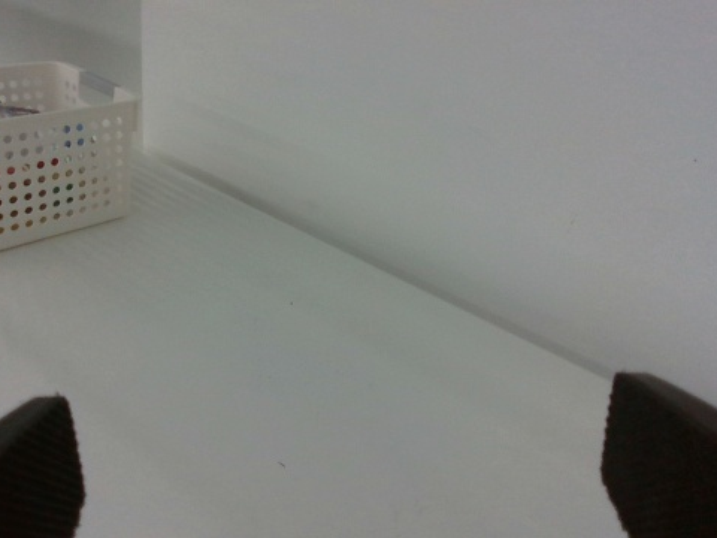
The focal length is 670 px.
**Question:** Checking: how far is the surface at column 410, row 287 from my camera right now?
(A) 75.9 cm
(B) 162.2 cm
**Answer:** A

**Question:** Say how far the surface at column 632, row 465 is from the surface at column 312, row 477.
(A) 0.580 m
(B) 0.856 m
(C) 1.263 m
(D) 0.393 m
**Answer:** D

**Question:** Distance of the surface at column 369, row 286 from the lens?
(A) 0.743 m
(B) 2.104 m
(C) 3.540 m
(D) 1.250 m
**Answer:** A

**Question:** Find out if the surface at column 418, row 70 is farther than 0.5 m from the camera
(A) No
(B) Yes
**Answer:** B

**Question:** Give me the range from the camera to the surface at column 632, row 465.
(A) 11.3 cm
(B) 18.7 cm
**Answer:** A

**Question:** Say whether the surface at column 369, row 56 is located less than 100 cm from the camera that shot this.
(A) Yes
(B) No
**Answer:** A

